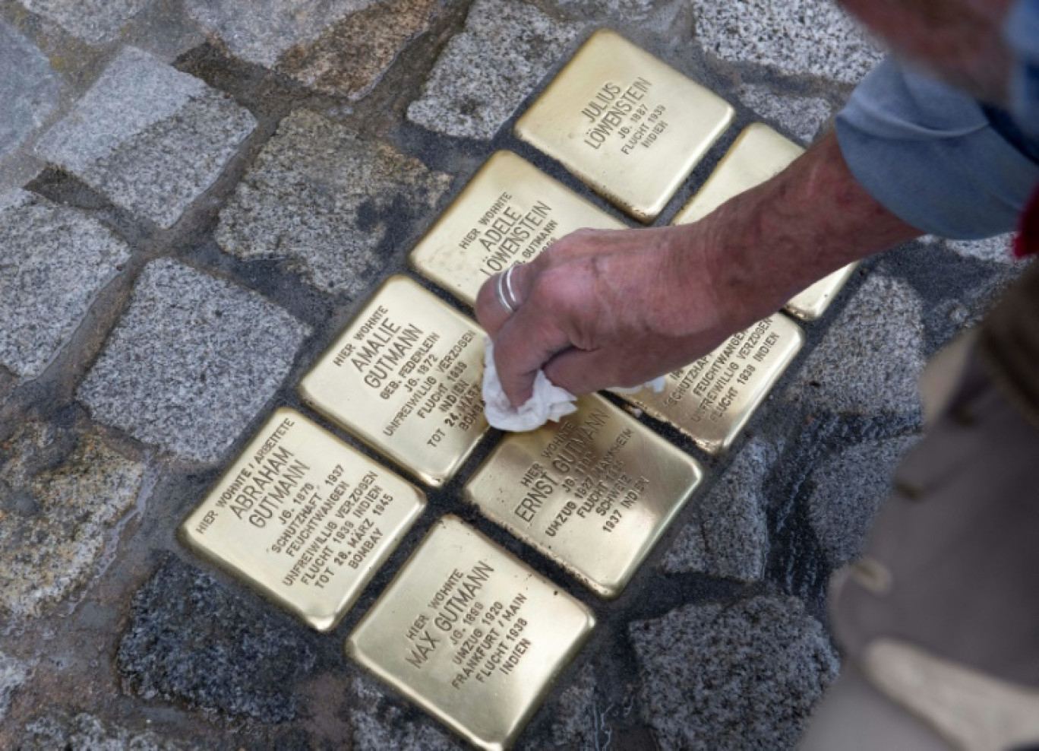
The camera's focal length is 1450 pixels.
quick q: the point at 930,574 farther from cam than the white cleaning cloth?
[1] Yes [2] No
2
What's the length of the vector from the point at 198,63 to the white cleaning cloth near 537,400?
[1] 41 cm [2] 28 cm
2
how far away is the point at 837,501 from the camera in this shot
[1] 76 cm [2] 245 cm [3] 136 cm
1
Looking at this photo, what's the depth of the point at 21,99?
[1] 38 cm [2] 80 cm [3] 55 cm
2
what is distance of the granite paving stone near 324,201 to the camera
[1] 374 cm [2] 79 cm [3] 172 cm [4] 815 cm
2
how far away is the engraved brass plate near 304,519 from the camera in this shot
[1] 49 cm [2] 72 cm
2
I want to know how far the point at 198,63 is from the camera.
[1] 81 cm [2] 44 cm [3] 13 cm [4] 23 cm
1
